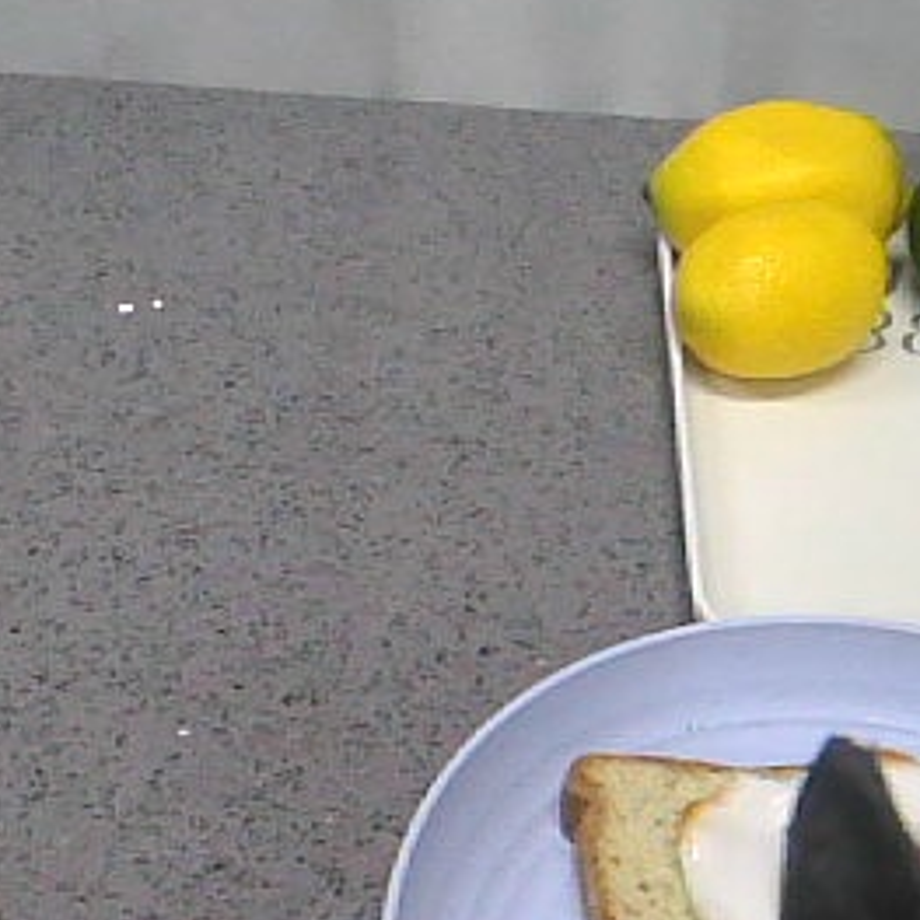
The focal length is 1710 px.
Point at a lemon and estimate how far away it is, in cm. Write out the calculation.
Position in the image: (781, 288)
Opposite edges: (673, 290), (883, 290)
Apparent span = 883 - 673 = 210 px
True span ≈ 6.6 cm
Distance from the camera = focal length · true span / apparent span = 1710 · 6.6 / 210 = 53.7 cm
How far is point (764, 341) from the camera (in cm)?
54.3
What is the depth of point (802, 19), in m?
0.70
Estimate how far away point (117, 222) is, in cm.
64.0
